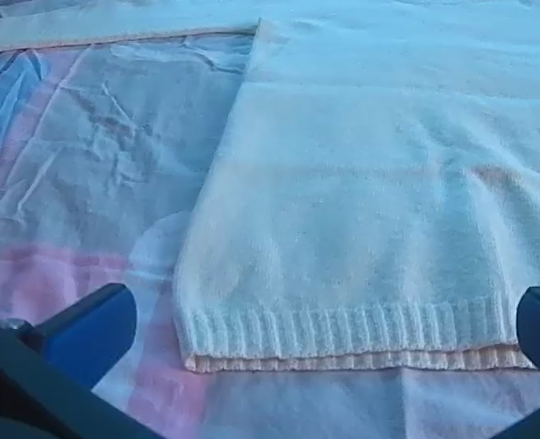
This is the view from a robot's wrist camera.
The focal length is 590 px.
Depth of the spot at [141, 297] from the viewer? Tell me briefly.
That's 32.1cm.
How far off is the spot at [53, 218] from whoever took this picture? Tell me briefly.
Looks like 37.4cm.
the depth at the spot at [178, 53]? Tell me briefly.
The spot at [178, 53] sits about 55.2cm away.
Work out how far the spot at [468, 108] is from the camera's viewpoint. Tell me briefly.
About 44.9cm from the camera.
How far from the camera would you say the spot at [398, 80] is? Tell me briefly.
About 48.6cm.
